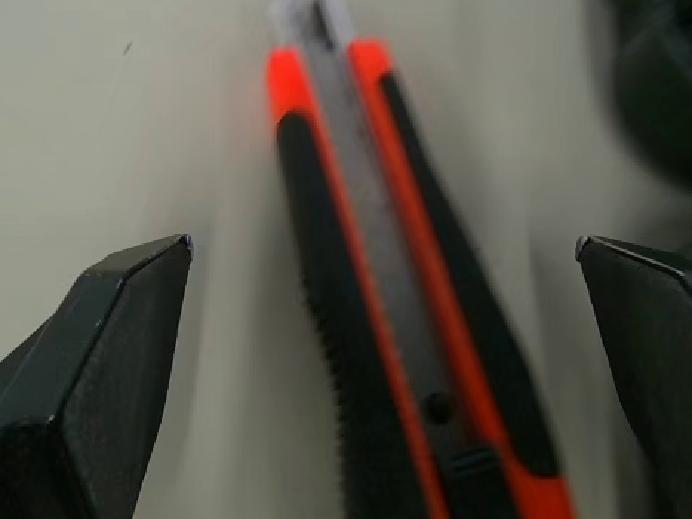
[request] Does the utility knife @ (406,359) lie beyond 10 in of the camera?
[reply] no
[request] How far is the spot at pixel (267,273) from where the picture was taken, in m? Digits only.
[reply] 0.120
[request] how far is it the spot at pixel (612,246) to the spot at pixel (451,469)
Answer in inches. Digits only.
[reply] 1.7
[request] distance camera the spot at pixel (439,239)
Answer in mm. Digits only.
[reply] 112
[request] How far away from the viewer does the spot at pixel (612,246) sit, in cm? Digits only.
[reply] 9.5
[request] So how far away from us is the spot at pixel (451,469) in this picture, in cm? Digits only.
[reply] 9.1
